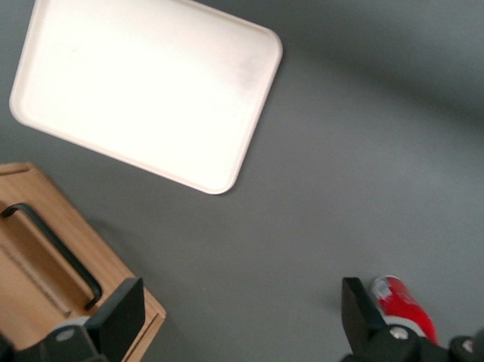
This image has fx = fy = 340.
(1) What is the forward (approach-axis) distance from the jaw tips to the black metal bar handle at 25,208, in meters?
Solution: about 0.269 meters
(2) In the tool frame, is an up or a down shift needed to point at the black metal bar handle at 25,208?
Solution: down
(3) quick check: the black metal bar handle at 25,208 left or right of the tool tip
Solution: left
